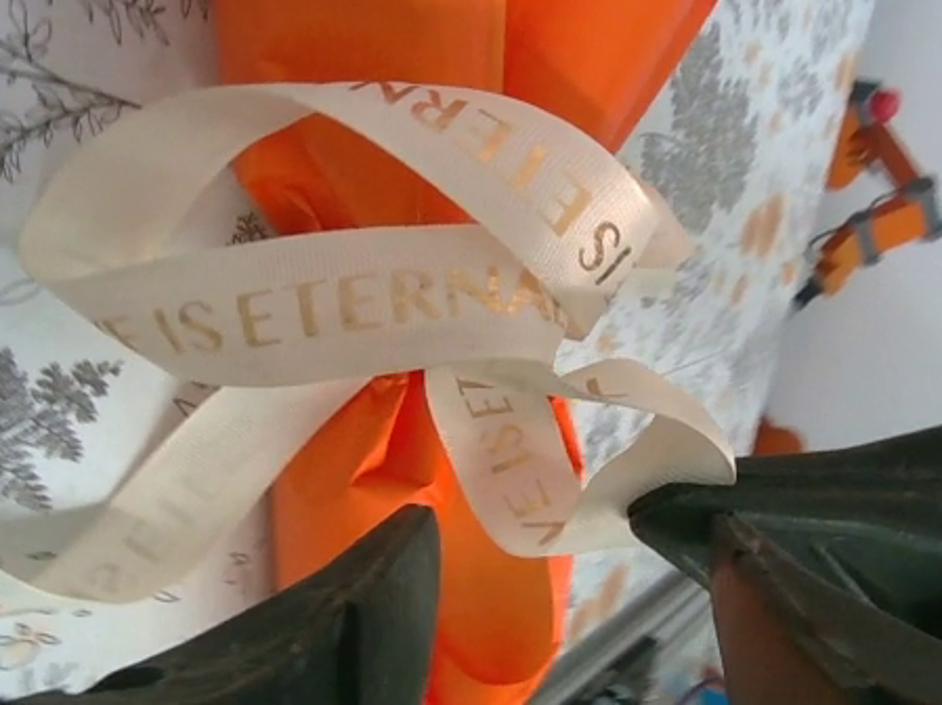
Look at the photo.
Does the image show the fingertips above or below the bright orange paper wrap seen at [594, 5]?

Below

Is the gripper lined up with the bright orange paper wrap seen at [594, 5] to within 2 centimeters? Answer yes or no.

No

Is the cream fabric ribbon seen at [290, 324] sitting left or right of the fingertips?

Left

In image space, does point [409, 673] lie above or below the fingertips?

Below

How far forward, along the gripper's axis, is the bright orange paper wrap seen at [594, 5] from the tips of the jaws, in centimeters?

10.4 centimeters

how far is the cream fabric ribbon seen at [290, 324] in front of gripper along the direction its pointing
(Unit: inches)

0.6 inches

